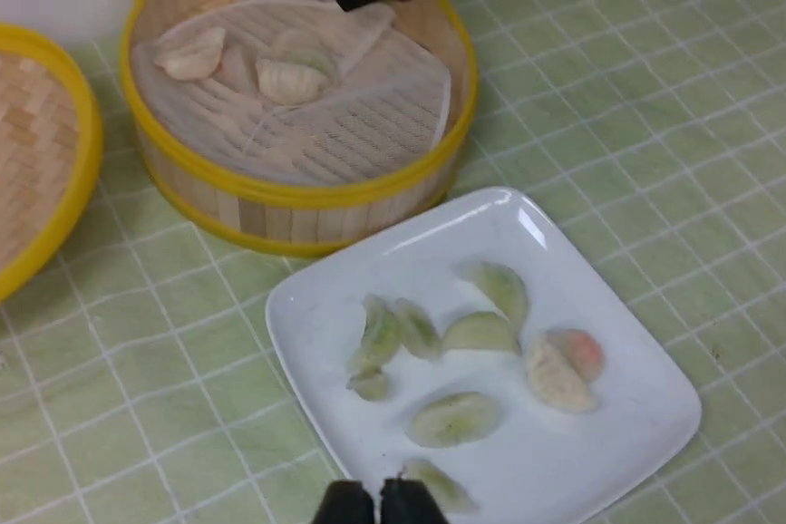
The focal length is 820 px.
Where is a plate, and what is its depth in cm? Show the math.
Pixel: (553, 468)
Edges: (379, 234), (584, 521)
Apparent size = sqrt((584 - 379)^2 + (521 - 234)^2) = 353 px
Actual size ≈ 23.9 cm
Distance = focal length * actual size / apparent size = 820 * 23.9 / 353 = 55.5 cm
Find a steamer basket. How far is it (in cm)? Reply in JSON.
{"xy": [291, 220], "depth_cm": 55.9}
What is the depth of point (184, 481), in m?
0.51
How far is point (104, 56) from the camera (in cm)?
66.9
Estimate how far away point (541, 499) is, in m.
0.52
